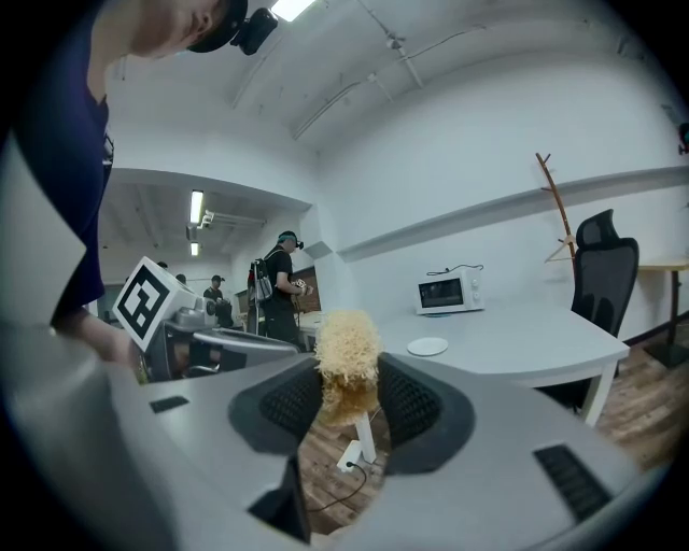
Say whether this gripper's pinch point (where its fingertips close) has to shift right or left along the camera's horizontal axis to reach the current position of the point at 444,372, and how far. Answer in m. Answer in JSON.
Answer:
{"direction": "right", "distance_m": 0.055}

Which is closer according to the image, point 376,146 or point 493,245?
point 493,245

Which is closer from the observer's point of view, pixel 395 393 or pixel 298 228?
pixel 395 393

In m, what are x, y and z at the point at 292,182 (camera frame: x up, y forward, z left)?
(1.119, 1.777, 0.687)

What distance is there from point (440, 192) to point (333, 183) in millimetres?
1356

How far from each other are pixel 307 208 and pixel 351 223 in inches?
27.39

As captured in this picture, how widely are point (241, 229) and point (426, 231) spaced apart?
472.7cm

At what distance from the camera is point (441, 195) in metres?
1.203

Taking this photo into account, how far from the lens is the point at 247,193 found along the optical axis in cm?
144.4

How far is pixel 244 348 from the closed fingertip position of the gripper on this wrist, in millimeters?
85

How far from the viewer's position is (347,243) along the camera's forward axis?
6.088ft

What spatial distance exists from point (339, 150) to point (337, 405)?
8.379 ft

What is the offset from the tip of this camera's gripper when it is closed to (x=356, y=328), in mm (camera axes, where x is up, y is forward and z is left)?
(13, 8, -13)

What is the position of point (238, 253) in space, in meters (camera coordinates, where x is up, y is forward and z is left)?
(0.684, 4.793, 3.661)

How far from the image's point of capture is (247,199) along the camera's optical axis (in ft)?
10.223

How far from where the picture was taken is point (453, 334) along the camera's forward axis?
0.609 metres

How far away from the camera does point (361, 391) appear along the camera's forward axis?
0.099m

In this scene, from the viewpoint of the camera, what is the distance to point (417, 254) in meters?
1.505

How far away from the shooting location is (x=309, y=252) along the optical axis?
211.0cm

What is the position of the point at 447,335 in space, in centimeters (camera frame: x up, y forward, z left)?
(-26.6, 62.0, -42.8)

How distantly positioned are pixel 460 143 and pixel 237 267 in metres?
6.140

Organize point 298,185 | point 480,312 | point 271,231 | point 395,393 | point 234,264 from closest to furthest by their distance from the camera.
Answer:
point 395,393
point 480,312
point 298,185
point 271,231
point 234,264

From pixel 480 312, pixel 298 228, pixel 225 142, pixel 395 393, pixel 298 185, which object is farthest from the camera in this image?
pixel 298 228

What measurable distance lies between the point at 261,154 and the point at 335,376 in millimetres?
2202

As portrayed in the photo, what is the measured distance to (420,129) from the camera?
1.246 meters

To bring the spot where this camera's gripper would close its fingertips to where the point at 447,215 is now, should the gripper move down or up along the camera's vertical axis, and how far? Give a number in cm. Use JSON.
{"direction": "up", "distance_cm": 55.8}
